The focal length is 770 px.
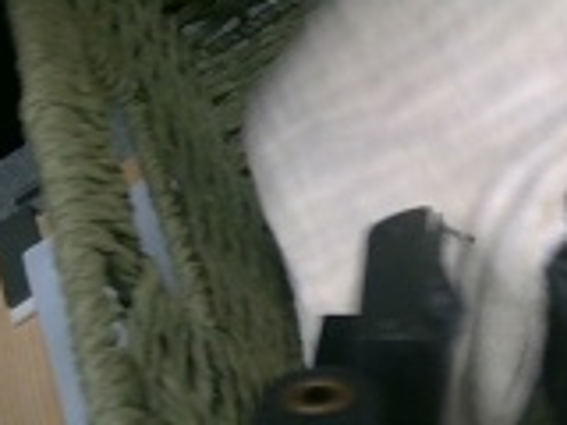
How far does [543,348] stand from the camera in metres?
0.087

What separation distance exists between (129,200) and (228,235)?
7.1 cm

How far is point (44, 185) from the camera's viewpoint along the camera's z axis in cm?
13.3

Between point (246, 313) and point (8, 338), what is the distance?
0.160 meters

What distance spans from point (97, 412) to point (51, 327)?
21.0 centimetres

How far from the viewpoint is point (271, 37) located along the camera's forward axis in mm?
302

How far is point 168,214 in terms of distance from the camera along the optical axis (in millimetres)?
184

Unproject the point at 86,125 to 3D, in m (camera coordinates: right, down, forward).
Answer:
(-0.035, -0.016, 0.148)

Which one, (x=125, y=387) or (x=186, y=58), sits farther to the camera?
(x=186, y=58)

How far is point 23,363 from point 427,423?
25.3cm

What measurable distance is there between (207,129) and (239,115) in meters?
0.032

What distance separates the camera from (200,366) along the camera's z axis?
136 mm

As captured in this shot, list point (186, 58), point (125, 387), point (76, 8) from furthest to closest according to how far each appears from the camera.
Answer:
point (186, 58) > point (76, 8) > point (125, 387)

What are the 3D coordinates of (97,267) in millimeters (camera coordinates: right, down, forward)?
(-27, 8, 121)

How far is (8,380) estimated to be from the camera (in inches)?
11.89

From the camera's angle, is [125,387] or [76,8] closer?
[125,387]

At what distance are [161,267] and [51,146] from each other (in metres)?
0.027

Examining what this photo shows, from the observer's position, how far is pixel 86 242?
0.405ft

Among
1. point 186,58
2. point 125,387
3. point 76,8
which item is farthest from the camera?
point 186,58

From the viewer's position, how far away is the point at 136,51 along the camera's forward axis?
0.769 ft

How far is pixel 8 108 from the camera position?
1.135 m

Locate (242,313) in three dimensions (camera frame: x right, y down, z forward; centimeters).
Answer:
(-0.9, 2.4, 18.5)
